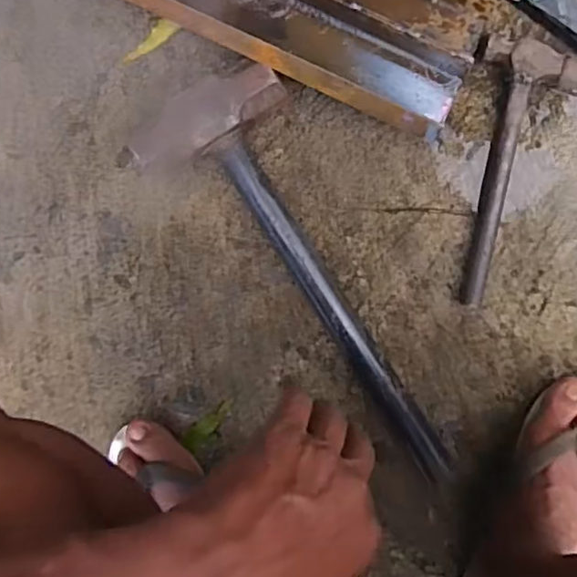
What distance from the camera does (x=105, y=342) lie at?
0.656 meters

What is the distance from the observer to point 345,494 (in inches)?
12.44

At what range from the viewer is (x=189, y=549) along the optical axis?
267 mm

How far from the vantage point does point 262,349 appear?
636 millimetres

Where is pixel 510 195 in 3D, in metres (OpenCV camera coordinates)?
(0.223, -0.097, 0.575)

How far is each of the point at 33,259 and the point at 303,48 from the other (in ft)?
1.179

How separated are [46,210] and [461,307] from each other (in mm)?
439

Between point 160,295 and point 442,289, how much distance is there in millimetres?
285

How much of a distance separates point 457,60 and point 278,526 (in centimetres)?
39.5

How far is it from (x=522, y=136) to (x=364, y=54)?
18.0 cm

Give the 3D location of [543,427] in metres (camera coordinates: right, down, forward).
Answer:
(0.235, 0.115, 0.579)

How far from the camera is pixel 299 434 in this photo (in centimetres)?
32.7

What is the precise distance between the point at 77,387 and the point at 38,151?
248 millimetres

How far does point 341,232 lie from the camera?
603mm

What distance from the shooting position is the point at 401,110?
0.490 metres

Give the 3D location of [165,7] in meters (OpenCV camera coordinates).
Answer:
(-0.115, -0.261, 0.507)

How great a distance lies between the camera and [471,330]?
1.983 feet

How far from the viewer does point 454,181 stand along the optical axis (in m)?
0.578
